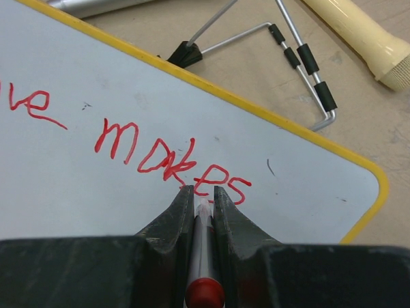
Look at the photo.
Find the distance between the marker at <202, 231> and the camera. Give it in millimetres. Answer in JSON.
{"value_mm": 109}
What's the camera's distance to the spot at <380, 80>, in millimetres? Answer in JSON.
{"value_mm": 319}
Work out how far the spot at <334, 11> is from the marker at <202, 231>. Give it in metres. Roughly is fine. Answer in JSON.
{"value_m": 0.34}
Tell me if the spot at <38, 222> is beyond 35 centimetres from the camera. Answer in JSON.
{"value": false}
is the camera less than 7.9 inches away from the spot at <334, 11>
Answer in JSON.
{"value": false}
